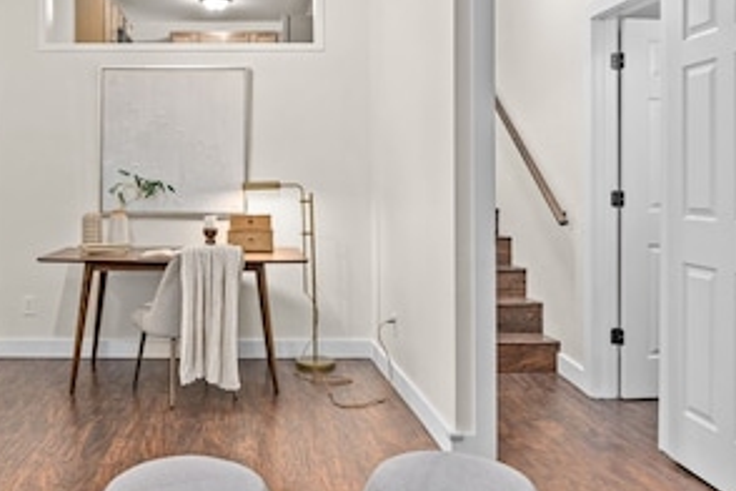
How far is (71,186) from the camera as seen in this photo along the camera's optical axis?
475 centimetres

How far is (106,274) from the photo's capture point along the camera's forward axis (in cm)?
471

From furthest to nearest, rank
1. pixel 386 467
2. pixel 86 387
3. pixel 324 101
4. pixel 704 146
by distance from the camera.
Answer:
pixel 324 101 > pixel 86 387 > pixel 704 146 > pixel 386 467

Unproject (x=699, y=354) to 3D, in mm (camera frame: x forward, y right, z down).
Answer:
(3229, 1231, 402)

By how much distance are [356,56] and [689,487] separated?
3.04 m

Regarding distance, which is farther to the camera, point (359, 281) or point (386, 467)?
point (359, 281)

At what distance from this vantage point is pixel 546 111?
4.98 m

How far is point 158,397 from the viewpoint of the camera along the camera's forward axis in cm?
400

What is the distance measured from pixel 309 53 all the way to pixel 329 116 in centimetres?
42

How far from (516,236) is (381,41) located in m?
1.68

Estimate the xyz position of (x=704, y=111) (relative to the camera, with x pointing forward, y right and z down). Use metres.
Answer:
(3.12, 1.24, -0.51)

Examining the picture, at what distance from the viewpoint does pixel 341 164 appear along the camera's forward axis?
5.03 metres

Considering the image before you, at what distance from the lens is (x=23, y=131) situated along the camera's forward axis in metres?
4.69

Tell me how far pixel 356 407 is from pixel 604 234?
1.64 metres

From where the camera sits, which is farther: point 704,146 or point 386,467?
point 704,146

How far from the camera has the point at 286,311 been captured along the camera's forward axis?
198 inches

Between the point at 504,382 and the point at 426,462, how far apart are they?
8.82 ft

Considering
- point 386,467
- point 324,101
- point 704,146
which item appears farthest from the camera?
point 324,101

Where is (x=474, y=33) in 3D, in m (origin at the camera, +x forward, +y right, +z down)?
(3.14, 0.41, -0.85)

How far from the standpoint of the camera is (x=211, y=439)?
338 cm

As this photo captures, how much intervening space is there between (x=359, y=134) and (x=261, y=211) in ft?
2.65

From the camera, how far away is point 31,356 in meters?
4.75
